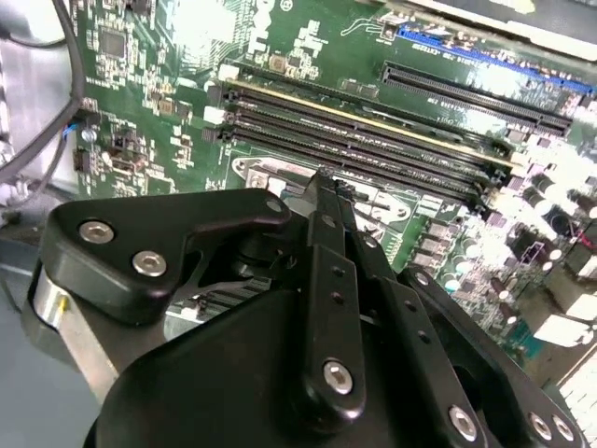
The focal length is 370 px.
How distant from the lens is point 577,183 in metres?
0.190

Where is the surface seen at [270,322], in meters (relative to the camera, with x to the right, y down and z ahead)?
(-0.005, 0.021, 0.077)

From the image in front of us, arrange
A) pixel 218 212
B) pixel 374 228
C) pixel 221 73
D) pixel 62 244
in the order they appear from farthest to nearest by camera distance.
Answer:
pixel 374 228
pixel 221 73
pixel 218 212
pixel 62 244

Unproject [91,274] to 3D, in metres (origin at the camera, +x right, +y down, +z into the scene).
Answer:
(-0.037, 0.010, 0.067)

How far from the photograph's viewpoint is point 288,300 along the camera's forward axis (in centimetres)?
8.5

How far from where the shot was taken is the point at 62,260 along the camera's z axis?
6.8cm

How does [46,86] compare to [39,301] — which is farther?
[46,86]

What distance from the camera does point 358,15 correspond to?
6.47 inches

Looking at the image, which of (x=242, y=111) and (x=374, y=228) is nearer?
(x=242, y=111)

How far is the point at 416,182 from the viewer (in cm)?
19.5

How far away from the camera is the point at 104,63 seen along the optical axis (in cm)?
18.8

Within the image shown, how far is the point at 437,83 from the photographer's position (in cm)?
16.5

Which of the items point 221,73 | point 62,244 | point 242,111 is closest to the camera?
point 62,244

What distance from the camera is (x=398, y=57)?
0.560 feet

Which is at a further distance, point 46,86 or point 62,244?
point 46,86

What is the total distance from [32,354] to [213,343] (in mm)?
207

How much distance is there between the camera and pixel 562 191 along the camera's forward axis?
0.631 ft

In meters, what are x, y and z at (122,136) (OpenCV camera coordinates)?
(-0.096, -0.047, 0.204)

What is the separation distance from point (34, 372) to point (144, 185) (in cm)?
12.0

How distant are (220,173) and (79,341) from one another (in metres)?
0.149

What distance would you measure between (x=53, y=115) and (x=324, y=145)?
165mm

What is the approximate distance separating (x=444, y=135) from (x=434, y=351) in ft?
0.372

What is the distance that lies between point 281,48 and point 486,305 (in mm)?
196
